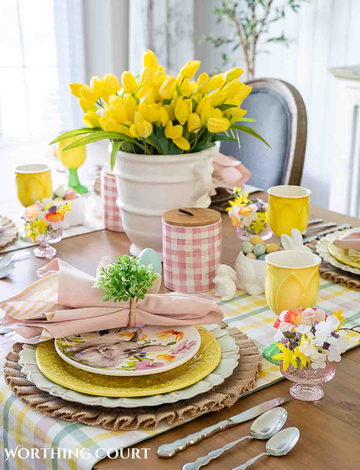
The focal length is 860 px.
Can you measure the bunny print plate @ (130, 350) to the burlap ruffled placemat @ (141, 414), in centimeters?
Approximately 13.9 cm
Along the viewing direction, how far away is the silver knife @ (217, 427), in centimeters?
Approximately 114.9 cm
